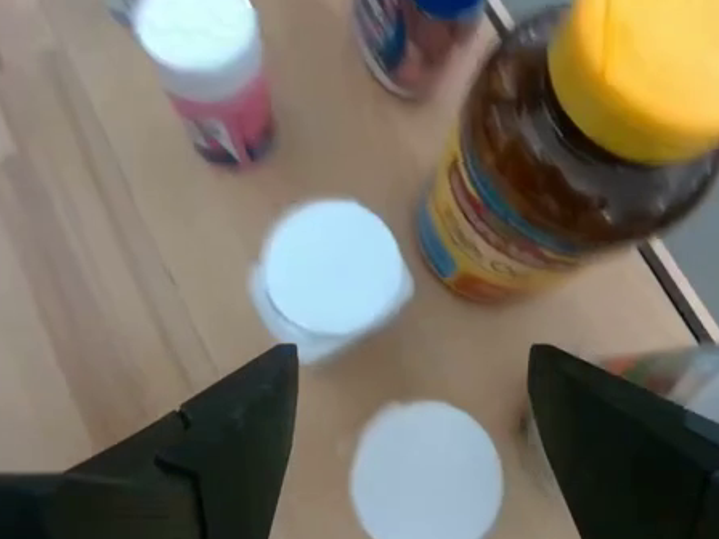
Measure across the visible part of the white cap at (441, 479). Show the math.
True size ≈ 4.6 cm
Edges: (350, 479), (503, 479)
Size in the image = 503 − 350 = 153 px
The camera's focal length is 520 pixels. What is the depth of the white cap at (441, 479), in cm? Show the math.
Distance from the camera = focal length × true size ÷ size in the image = 520 × 4.6 ÷ 153 = 15.6 cm
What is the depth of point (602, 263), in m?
0.245
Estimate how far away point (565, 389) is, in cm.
9.0
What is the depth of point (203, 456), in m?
0.061
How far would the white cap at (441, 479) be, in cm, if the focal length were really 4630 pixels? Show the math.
Distance from the camera = focal length × true size ÷ size in the image = 4630 × 4.6 ÷ 153 = 139.2 cm
